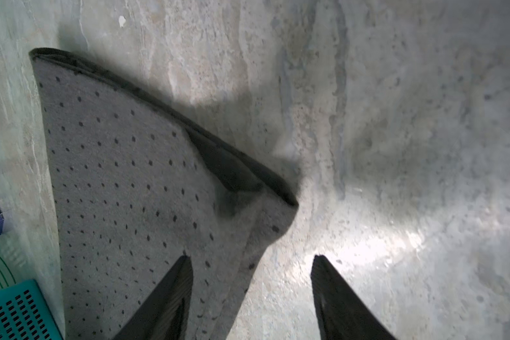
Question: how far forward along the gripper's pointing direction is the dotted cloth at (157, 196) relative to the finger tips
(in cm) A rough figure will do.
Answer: 8 cm along the approach axis.

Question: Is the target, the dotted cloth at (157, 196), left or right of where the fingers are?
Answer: Left, I think.

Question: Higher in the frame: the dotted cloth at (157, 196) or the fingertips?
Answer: In the frame, the dotted cloth at (157, 196) appears higher than the fingertips.

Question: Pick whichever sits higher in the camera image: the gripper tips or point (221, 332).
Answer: The gripper tips are higher in the camera image.

